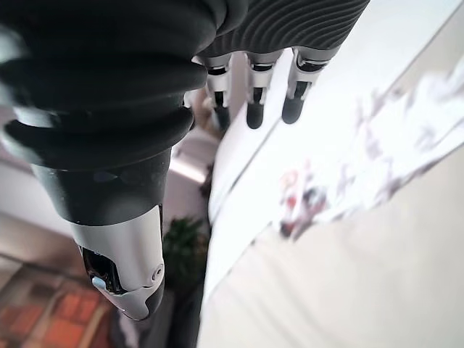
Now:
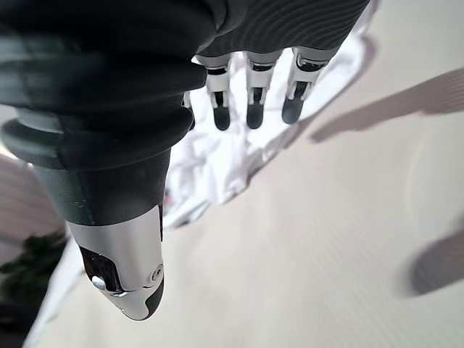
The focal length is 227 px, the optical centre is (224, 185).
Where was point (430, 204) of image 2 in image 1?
out of view
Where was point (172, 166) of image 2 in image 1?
[322, 180]
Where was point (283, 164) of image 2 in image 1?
[423, 185]
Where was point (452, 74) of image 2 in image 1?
out of view
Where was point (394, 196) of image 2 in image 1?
out of view
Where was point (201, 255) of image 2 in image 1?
[354, 243]
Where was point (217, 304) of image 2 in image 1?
[372, 273]
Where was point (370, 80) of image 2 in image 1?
out of view
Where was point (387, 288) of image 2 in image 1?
out of view
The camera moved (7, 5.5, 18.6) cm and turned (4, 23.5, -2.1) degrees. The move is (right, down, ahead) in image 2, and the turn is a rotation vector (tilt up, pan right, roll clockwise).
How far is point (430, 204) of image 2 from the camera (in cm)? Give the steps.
Same point in image 1: out of view, so can't triangulate
Depth by eye ≈ 14.2 cm
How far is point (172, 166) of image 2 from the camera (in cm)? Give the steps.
Same point in image 1: (322, 180)
Lens distortion: small
Corrected for the turn = (322, 180) rotated by (-4, -23.5, 2.1) degrees = (223, 197)
Shift in x = 223 − 172 = 51 px
Pixels from centre = 223 − 224 = -1 px
Depth = (focal length × move right − pixels from centre × move ahead) ÷ shift = (227 × 7 − (-1) × 18.6) ÷ 51 = (1589 − (-18.6)) ÷ 51 = 1607.6 ÷ 51 = 31.5 cm
